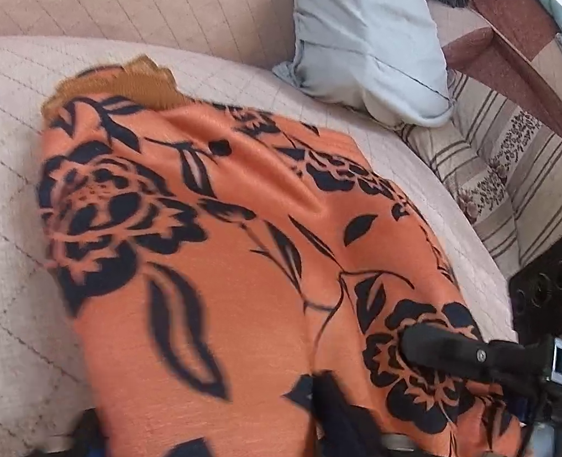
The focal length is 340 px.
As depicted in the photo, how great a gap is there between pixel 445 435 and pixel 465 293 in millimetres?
280

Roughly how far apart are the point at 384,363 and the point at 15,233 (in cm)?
17.2

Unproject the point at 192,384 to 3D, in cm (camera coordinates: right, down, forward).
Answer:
(-2.1, 3.7, 7.4)

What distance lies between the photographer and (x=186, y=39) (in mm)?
339

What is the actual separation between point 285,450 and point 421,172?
0.506 meters

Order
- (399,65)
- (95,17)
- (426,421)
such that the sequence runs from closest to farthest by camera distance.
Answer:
(426,421) → (95,17) → (399,65)

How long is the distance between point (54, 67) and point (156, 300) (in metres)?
0.236

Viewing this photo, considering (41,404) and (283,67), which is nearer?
(41,404)

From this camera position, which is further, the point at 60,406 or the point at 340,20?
the point at 340,20

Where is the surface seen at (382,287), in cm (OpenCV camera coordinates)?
(5.0, 2.7, 15.9)

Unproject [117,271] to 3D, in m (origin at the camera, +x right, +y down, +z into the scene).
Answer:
(-0.043, 0.011, 0.082)

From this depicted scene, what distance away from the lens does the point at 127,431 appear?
0.063m

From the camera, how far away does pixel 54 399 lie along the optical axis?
8.7 cm

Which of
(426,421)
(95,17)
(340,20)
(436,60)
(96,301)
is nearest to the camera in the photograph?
(96,301)

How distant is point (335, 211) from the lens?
0.597ft

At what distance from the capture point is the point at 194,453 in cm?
6.4

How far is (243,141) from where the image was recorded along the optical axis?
159 millimetres

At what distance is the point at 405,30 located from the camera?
378 millimetres

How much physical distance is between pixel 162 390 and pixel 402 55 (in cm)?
45.2

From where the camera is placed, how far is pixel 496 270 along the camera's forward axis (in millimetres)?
502

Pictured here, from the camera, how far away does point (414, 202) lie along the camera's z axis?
39.2 centimetres

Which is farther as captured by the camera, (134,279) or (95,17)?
(95,17)

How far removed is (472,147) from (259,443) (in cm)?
69.1
